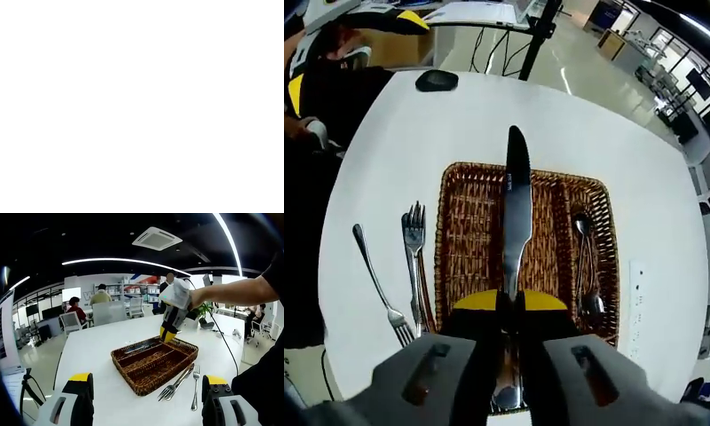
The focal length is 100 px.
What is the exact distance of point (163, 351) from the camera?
1.566 ft

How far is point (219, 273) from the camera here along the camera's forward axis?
3.49 metres

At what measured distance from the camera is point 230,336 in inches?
22.42

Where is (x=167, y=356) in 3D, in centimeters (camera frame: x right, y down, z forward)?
(10.6, 15.8, 39.3)

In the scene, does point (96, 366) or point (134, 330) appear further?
point (134, 330)

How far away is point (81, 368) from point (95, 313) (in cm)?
95.0

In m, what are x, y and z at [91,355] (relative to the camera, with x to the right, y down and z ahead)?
(-0.286, 0.192, 0.477)

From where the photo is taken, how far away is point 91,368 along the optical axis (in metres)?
0.37

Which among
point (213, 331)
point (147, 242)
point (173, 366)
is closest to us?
point (173, 366)

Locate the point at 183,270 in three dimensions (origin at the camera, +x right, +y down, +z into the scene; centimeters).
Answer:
(218.4, -269.9, 458.2)

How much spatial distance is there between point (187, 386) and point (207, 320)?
104.8cm

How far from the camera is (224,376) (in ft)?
0.80

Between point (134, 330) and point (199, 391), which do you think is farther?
point (134, 330)

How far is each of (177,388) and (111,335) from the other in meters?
0.63

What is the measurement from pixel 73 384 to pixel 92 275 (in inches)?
192.01

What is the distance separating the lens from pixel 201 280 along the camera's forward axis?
4371 mm

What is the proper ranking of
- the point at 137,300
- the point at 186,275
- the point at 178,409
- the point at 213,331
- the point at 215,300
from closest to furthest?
the point at 178,409 → the point at 215,300 → the point at 213,331 → the point at 137,300 → the point at 186,275

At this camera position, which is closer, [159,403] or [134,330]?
[159,403]

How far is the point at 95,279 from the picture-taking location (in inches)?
156.02

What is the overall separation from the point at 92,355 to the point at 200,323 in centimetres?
90.2

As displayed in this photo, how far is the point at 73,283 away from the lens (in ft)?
11.34

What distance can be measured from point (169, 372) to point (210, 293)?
290 mm

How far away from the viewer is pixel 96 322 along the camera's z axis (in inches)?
46.41
